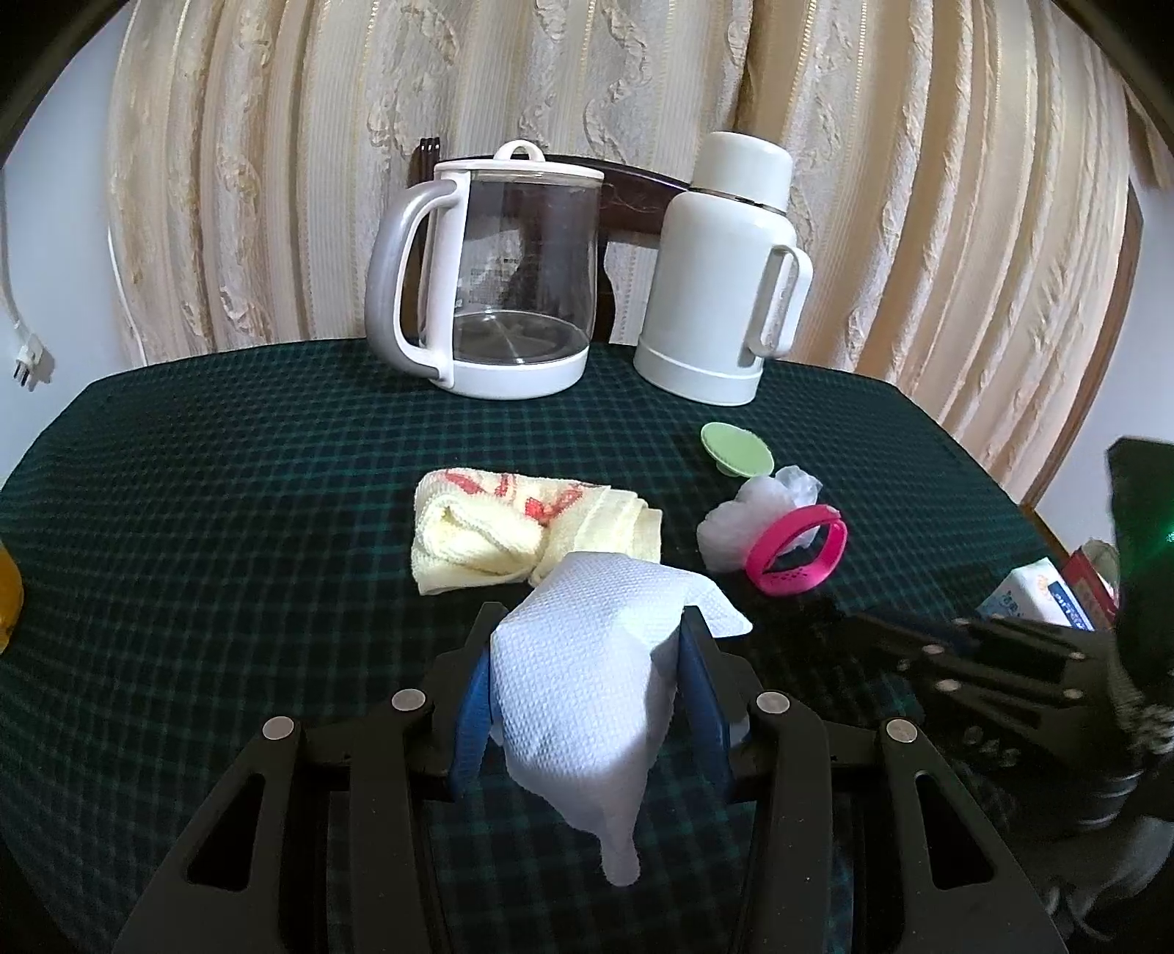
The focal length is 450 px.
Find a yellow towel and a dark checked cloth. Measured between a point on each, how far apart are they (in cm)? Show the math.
Yellow towel: pixel (486, 528), depth ≈ 18.7 cm
Dark checked cloth: pixel (205, 531), depth ≈ 19.4 cm
Difference across the image ≈ 18.1 cm
Depth difference = 19.4 - 18.7 = 0.7 cm
Straight-line distance = sqrt(difference across the image^2 + depth difference^2) = sqrt(18.1^2 + 0.7^2) = 18.1 cm
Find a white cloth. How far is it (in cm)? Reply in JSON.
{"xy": [585, 660], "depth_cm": 9.8}
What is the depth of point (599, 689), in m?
0.094
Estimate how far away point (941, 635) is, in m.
0.137
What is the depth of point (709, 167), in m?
0.288
